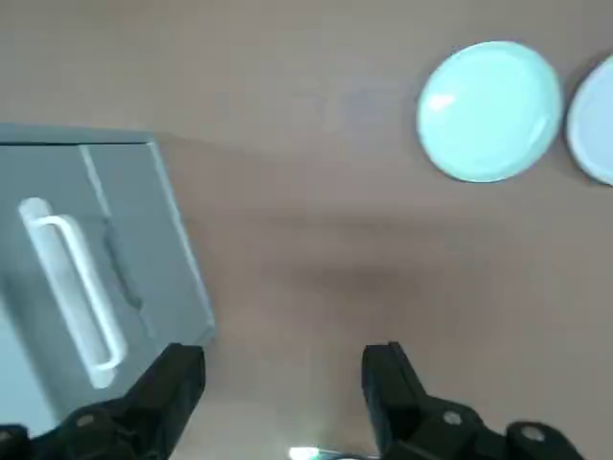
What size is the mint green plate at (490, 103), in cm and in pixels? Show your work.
Real span ~ 18.9 cm
Edges: (418, 111), (561, 111)
Span in the image = 561 - 418 = 143 px
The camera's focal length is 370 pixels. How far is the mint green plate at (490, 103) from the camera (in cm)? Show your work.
Depth = focal length * real span / span in the image = 370 * 18.9 / 143 = 48.9 cm
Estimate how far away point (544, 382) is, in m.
0.602
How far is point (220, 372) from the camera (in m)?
0.676
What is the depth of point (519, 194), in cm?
54.0
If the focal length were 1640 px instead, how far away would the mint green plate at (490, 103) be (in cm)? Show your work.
Depth = focal length * real span / span in the image = 1640 * 18.9 / 143 = 216.8 cm
